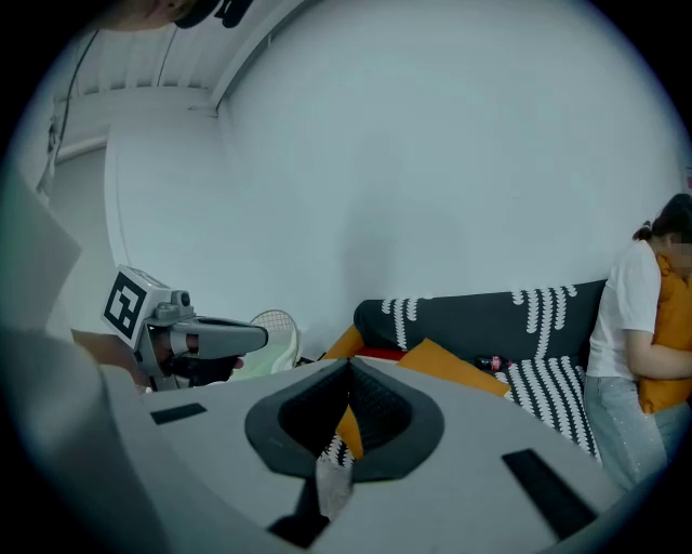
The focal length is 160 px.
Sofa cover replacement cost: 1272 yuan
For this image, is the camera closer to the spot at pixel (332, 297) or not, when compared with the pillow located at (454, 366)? no
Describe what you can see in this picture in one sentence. Beyond a grey gripper in the foreground, a room with a pale wall holds a black-and-white patterned sofa, and a person in a white top stands at the right hugging an orange cushion.
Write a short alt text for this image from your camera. Fisheye gripper view of a patterned sofa against a pale wall, with a person at the right.
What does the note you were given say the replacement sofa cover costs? 1272 yuan
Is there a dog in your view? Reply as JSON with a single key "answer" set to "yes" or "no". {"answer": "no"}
